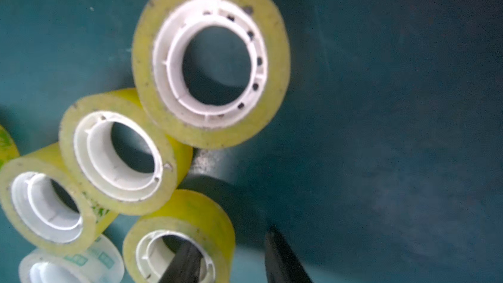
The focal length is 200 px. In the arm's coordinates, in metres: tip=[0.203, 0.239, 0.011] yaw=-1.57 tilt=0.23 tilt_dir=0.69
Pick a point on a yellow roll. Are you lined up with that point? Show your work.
Yellow roll: pixel (200, 211)
Going straight down, the gripper lands at: (228, 254)
Error right in the image ≈ -0.011 m
Error up in the image ≈ 0.026 m
Image right, in the arm's axes = (cos(yaw), sin(yaw)) = (cos(-1.57), sin(-1.57)) = (0.001, -1.000)
Image up, in the arm's axes = (-sin(yaw), cos(yaw)) = (1.000, 0.001)
Move = error right × image right + error up × image up = -0.011 × (0.001, -1.000) + 0.026 × (1.000, 0.001) = (0.026, 0.011) m
New position = tip + move = (0.203, 0.239) + (0.026, 0.011) = (0.229, 0.250) m
Distance to move = √(0.026² + 0.011²) = 0.028 m
Lined up (within 0.02 m)? 0.028 ≥ 0.02, so no
